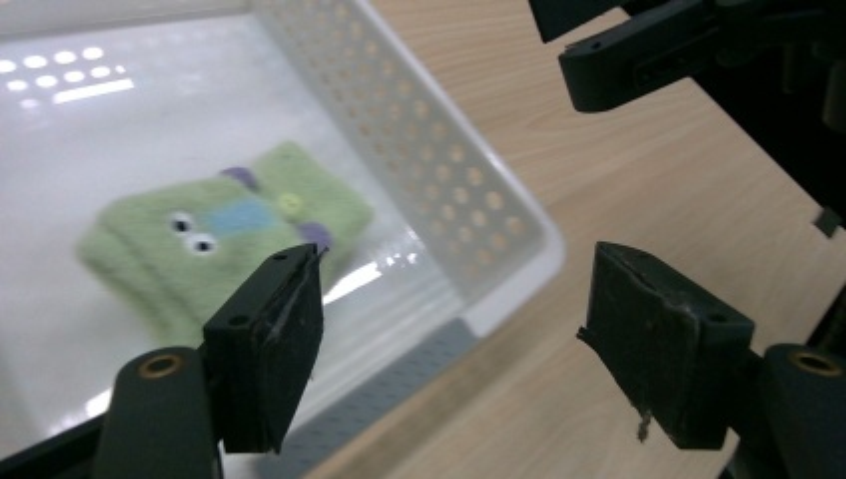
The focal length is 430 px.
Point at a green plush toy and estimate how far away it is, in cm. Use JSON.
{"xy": [178, 242], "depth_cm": 16.5}
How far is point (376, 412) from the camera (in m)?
0.134
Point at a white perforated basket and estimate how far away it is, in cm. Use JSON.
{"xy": [156, 88], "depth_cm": 25.5}
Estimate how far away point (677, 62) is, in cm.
13.7
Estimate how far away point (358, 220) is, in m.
0.216
